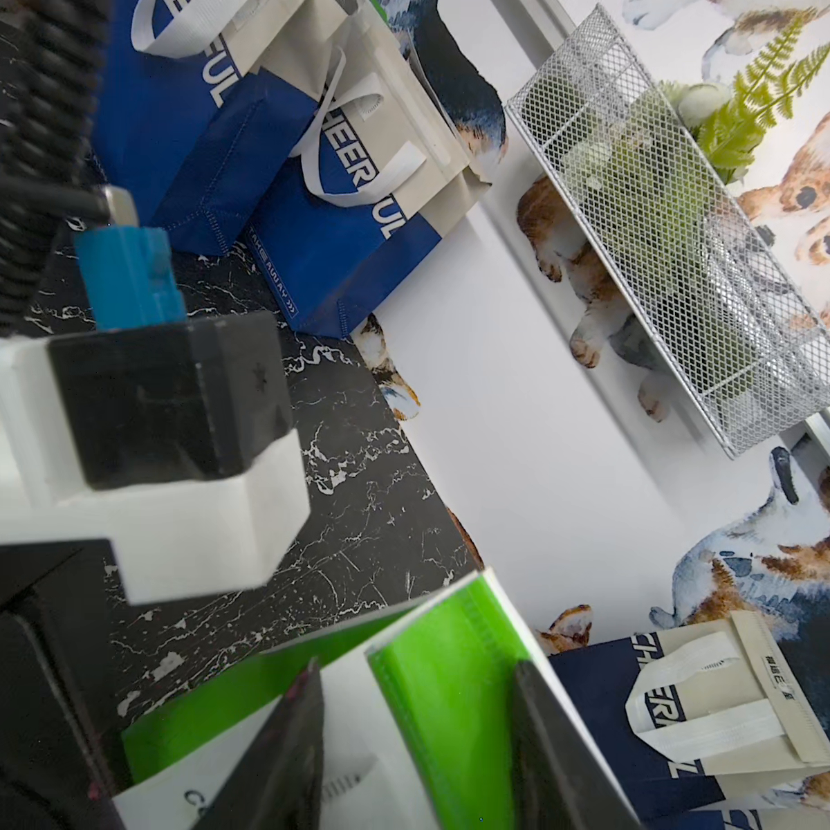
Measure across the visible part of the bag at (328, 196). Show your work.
True size ≈ 26.3 cm
Edges: (260, 267), (427, 94)
Apparent size = √((427 − 260)² + (267 − 94)²) = 240 px
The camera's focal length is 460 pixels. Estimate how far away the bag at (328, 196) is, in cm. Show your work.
Distance = focal length × true size / apparent size = 460 × 26.3 / 240 = 50.4 cm
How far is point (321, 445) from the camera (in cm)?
50.5
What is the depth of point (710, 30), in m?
0.488
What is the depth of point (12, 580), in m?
0.109
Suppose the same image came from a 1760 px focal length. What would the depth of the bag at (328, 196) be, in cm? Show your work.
Distance = focal length × true size / apparent size = 1760 × 26.3 / 240 = 192.9 cm
